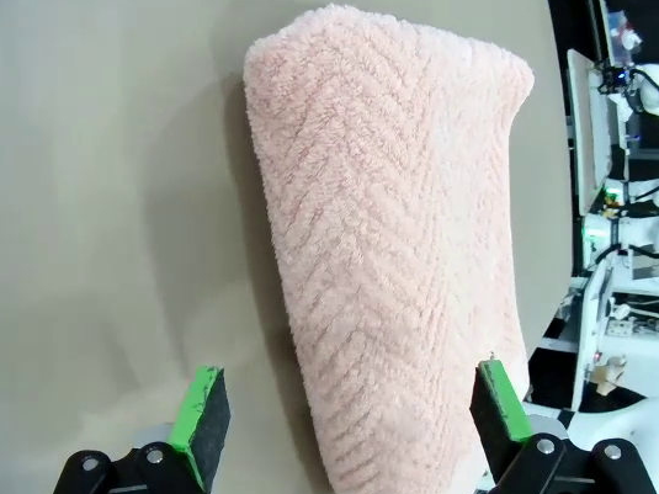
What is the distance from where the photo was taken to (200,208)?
0.171 m

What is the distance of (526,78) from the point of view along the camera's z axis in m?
0.249

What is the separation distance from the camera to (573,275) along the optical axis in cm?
149.5

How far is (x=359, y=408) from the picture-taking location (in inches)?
6.71

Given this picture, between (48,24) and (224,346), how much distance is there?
0.470 ft

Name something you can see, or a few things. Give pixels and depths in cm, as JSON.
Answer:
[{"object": "towel", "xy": [392, 245], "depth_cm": 16.0}]

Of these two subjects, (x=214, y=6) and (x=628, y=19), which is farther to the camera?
(x=628, y=19)

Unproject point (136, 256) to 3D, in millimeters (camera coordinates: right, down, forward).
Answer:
(-70, 3, 151)

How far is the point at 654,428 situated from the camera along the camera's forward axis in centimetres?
54.8

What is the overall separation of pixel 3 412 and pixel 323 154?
5.51 inches

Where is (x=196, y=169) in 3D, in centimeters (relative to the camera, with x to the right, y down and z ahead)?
(-5.2, -3.0, 16.8)

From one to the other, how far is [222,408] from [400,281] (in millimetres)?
78

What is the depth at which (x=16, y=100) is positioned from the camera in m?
0.112

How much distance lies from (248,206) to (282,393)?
0.299 ft

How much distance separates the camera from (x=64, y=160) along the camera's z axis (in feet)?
0.420

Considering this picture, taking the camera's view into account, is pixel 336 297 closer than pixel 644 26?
Yes

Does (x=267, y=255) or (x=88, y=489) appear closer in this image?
(x=88, y=489)

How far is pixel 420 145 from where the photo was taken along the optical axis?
0.536ft
